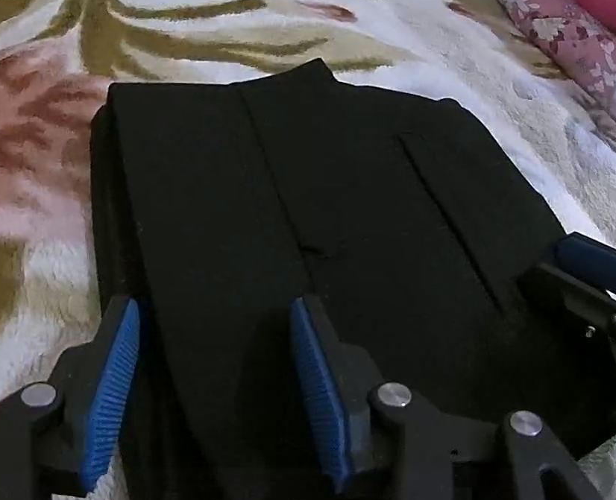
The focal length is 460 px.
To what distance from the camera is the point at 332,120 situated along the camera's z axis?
0.190m

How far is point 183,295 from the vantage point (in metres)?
0.122

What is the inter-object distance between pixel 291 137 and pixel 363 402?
117mm

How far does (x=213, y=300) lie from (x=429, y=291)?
0.237 ft

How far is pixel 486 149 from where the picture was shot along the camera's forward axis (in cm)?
22.3

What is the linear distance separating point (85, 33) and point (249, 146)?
18.3 cm

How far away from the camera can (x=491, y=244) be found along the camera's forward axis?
176 millimetres

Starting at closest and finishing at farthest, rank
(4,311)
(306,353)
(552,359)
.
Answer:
1. (306,353)
2. (4,311)
3. (552,359)

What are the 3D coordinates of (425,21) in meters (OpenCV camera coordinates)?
(0.121, -0.209, 0.387)

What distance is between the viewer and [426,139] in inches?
8.07

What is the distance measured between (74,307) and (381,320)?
97mm

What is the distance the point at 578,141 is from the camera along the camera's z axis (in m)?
0.292

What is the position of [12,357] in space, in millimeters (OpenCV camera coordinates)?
(-87, 36, 116)

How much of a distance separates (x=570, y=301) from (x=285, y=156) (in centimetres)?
12.3

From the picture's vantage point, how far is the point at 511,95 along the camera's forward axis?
0.326 meters

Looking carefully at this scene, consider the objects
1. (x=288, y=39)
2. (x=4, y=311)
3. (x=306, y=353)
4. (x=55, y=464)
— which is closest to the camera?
(x=55, y=464)

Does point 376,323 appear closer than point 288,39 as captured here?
Yes

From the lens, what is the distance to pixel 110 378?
84 millimetres

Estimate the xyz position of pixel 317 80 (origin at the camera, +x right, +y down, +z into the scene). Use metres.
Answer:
(0.006, -0.082, 0.213)

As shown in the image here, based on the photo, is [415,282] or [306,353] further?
[415,282]

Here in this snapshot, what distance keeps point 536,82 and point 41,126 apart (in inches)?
14.21

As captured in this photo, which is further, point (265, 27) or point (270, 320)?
point (265, 27)

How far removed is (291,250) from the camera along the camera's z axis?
0.466 feet
